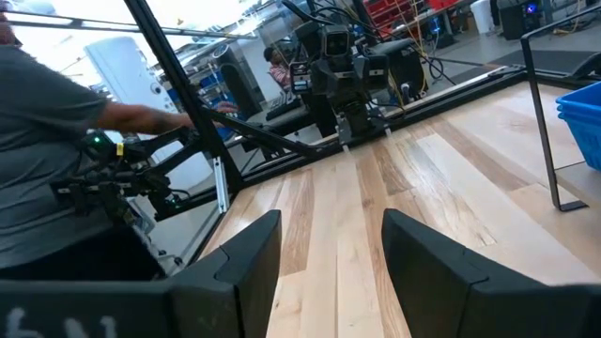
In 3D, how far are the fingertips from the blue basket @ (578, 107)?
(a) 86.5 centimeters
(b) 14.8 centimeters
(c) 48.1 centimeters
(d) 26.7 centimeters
d

